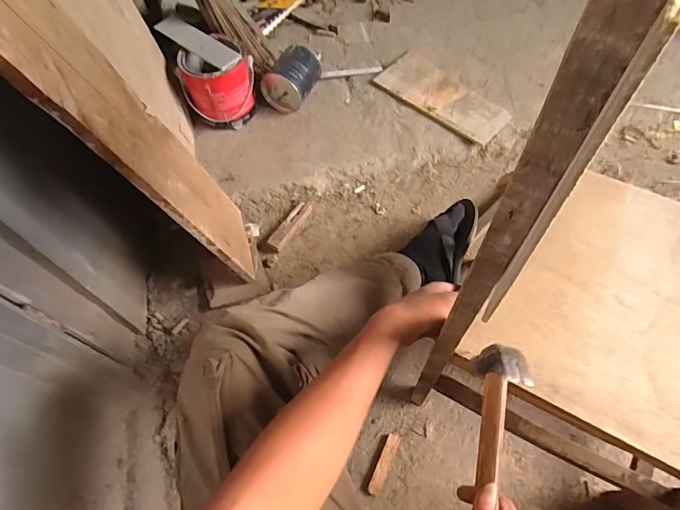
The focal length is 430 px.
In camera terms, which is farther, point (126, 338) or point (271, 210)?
point (271, 210)

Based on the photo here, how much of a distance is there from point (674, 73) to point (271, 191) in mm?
1082

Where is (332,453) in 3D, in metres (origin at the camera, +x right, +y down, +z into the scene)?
(-0.006, 0.165, 0.353)

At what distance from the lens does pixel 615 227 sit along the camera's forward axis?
544 millimetres

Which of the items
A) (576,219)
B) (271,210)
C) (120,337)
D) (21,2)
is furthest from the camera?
(271,210)

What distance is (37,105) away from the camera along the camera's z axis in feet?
1.380

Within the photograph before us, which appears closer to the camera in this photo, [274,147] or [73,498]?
[73,498]

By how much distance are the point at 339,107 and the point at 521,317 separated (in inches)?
30.24

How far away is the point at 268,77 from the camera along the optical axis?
1.034 meters

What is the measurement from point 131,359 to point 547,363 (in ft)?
2.346

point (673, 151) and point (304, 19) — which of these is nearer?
point (673, 151)

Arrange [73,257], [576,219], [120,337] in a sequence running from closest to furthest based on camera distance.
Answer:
1. [576,219]
2. [73,257]
3. [120,337]

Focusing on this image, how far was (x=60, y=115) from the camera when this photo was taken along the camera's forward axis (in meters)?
0.437

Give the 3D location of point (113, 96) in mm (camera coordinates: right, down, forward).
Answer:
(-289, -201, 541)

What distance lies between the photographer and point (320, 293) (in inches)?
24.00

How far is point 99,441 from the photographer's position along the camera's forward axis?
64.3cm

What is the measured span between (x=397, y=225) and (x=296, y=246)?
0.757ft

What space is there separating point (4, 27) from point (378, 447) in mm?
736

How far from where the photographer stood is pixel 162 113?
2.902ft

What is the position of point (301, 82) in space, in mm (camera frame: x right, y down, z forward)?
(-93, -419, 1034)

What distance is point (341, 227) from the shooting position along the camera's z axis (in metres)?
0.952

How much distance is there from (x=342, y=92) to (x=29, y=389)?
91.1 cm

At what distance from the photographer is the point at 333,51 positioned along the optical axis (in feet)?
3.913
